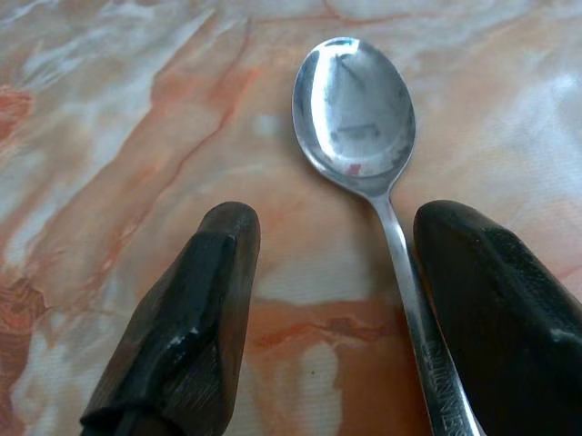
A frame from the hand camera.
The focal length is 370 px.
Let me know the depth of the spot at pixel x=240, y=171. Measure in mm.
The camera is 133 millimeters from the spot at pixel x=240, y=171.
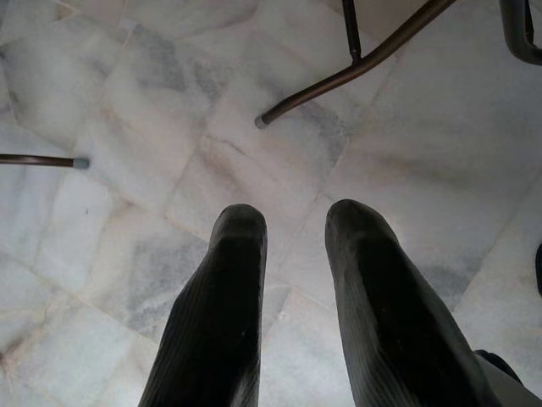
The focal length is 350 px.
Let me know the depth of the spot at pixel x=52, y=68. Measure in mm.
The camera is 823 millimeters from the spot at pixel x=52, y=68.
